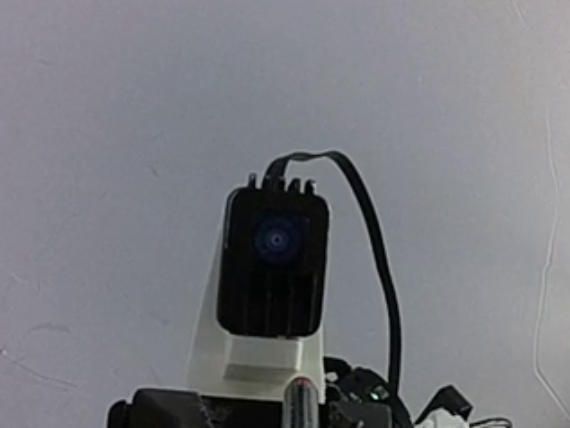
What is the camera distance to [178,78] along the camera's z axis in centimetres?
64.8

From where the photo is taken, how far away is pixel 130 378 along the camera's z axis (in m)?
0.66

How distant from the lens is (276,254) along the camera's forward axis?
0.21 m

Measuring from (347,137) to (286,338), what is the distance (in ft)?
1.55

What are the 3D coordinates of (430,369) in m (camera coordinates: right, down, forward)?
(0.170, 0.182, 0.686)

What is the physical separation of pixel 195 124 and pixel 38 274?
0.24m

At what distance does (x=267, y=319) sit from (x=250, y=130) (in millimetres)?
465

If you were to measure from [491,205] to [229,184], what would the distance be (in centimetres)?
30.0

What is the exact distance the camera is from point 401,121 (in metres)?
0.67

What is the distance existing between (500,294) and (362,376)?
1.471 ft

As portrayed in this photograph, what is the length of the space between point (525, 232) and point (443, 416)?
32.9 cm

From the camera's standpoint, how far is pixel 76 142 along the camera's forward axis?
64.3 cm

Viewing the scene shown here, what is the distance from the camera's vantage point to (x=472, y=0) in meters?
0.66

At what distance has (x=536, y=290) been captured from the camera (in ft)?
2.27

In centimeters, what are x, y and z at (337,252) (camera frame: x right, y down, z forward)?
(5.7, 4.2, 66.5)

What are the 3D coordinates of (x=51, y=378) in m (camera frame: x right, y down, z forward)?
(-0.267, 0.186, 0.646)

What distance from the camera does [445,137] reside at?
0.67 metres

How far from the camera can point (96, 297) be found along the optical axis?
0.65 meters
